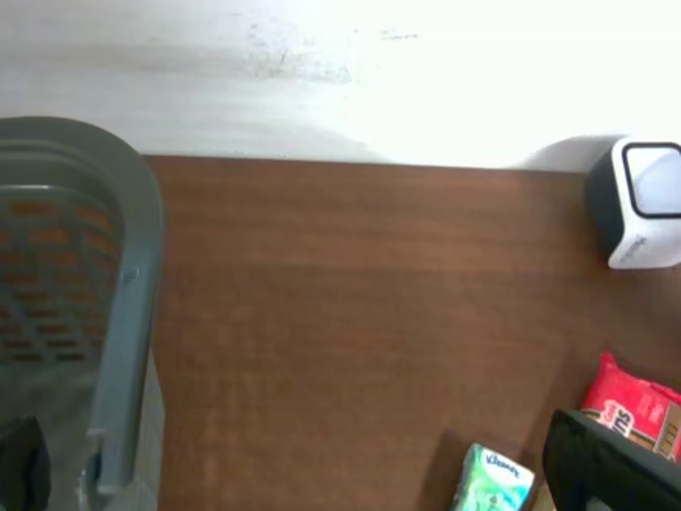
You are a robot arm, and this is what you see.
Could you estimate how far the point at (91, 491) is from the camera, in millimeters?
Close to 156 mm.

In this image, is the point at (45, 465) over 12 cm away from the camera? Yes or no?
No

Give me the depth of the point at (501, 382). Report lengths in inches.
19.6 in or so.

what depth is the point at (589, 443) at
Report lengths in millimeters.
About 85 mm.

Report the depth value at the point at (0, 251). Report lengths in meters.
About 0.288 m from the camera.

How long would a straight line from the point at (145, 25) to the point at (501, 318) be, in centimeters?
Roughly 45.6 cm.

